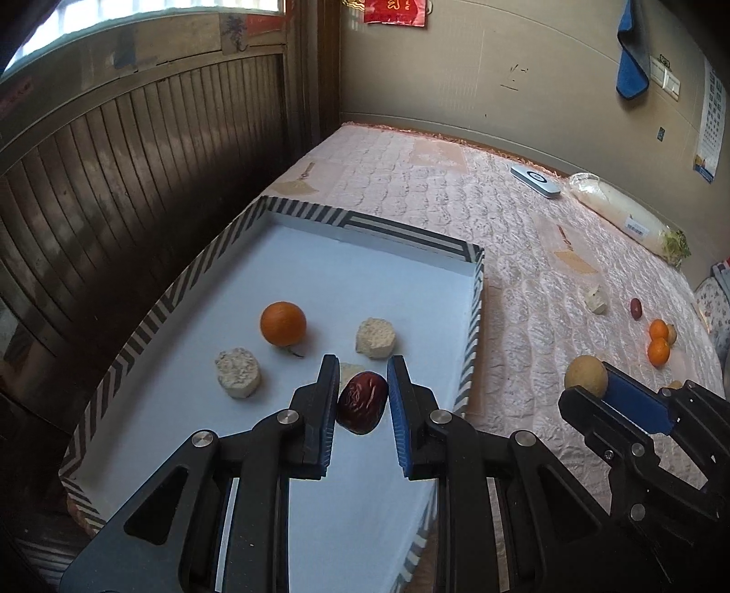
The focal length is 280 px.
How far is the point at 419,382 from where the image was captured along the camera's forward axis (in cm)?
18.5

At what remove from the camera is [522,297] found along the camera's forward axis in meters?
0.241

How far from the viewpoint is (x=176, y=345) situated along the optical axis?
19.3 centimetres

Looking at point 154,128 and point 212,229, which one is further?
point 212,229

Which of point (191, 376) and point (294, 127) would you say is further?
point (294, 127)

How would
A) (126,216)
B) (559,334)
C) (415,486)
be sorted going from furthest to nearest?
1. (126,216)
2. (559,334)
3. (415,486)

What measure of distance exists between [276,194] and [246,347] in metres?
0.227

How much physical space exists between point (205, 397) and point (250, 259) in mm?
139

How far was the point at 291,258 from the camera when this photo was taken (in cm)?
25.9

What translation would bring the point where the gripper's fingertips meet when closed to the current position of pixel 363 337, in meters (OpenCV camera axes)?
(0.002, -0.008, 0.058)

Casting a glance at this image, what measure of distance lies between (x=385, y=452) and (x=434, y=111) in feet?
2.620

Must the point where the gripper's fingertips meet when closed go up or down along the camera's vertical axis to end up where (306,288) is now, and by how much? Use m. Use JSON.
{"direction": "up", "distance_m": 0.043}

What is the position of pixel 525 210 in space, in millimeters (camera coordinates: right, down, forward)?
(243, -129, 352)

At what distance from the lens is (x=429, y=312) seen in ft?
0.737

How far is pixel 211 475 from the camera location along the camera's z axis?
2.14 inches

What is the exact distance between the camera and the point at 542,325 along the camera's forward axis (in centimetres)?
22.0

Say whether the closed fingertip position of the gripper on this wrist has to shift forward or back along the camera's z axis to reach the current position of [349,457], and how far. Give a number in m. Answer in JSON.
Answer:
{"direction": "forward", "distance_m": 0.021}

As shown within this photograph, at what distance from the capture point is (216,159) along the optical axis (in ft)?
1.241

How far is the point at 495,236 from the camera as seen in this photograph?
0.992ft

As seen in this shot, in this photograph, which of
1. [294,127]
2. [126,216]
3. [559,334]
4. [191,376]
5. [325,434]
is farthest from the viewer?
[294,127]

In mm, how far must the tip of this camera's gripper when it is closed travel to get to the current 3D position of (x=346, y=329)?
82

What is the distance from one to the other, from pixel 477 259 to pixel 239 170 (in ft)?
1.451

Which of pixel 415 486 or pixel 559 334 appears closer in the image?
pixel 415 486

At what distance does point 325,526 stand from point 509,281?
0.261 metres

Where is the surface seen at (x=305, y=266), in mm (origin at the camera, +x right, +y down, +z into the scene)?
(-50, -29, 253)

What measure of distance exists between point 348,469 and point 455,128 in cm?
81.4

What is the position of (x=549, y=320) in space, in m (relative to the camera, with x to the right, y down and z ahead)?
(0.180, 0.021, 0.225)
